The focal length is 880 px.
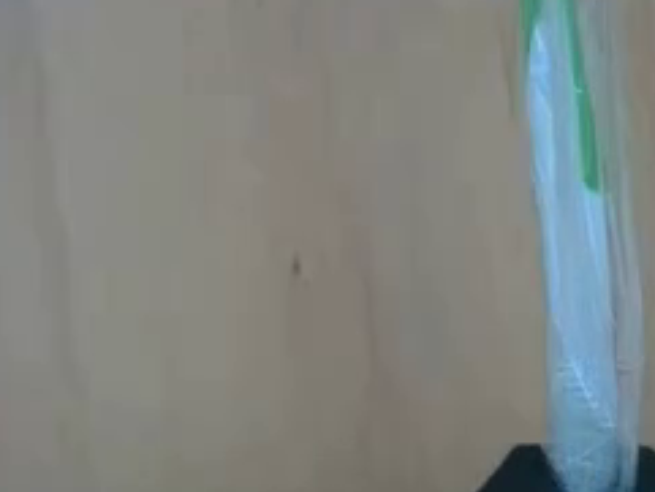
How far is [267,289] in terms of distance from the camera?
0.457ft

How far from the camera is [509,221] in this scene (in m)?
0.132

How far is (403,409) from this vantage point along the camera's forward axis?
13.0 cm

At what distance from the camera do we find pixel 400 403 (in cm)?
13.0

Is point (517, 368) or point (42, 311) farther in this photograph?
point (42, 311)

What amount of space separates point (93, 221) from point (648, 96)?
0.292ft

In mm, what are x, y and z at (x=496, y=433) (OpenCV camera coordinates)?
(25, 27, 126)

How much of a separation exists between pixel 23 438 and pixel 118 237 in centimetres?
3.4

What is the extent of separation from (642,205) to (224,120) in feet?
0.220

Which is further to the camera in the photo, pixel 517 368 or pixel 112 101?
pixel 112 101

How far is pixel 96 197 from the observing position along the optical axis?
0.150 m

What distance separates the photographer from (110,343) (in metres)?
0.144

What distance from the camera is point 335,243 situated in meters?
0.138

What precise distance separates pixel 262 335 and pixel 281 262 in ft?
0.038

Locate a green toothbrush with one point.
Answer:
(566, 379)

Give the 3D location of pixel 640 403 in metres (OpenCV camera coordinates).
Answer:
(0.045, 0.023, 0.121)

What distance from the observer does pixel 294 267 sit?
0.456ft
